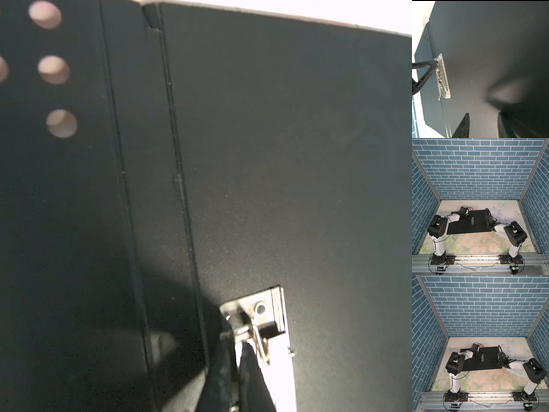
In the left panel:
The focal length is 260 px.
Operator: how far the clip at (268, 308) from gripper fingers
Robot: 2.3 cm
